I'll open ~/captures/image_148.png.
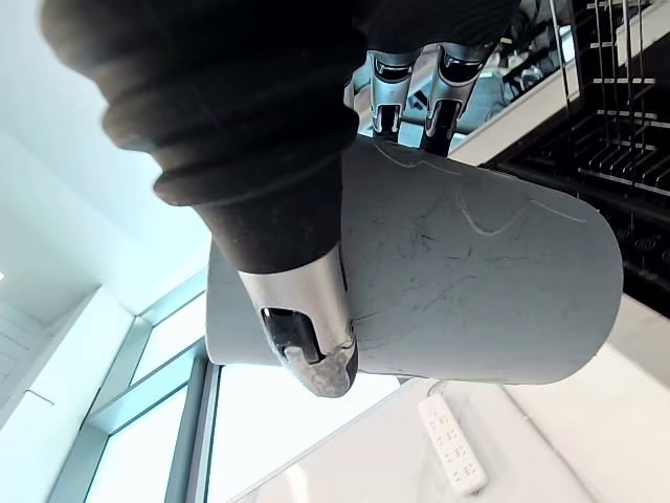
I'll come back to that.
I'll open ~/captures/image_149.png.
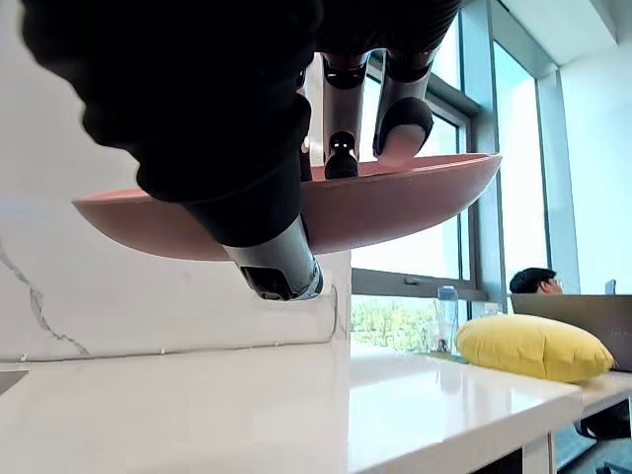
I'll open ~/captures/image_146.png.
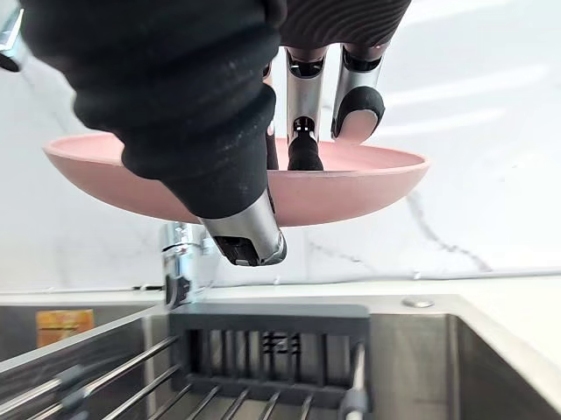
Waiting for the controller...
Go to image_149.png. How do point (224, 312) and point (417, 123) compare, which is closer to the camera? point (417, 123)
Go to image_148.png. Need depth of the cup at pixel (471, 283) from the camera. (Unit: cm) 9.4 centimetres
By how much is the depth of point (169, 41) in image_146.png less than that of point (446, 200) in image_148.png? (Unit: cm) 5.5 centimetres
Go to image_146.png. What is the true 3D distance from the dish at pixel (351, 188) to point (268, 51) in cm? 5.7 centimetres
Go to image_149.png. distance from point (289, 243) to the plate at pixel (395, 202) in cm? 4.4 centimetres
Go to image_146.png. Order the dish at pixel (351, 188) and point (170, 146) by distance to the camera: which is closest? point (170, 146)
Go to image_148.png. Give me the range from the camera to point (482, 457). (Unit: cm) 66.3 centimetres
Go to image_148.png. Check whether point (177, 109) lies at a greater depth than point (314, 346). no
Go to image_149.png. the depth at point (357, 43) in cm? 8.5 centimetres
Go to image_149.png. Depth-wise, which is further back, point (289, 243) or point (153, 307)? point (153, 307)
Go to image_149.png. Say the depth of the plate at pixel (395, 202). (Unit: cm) 11.2 centimetres
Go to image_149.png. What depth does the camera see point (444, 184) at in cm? 11.5 centimetres
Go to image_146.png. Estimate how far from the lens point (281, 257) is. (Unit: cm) 10.9 centimetres
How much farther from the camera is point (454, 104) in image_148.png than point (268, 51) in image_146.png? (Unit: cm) 9.6 centimetres
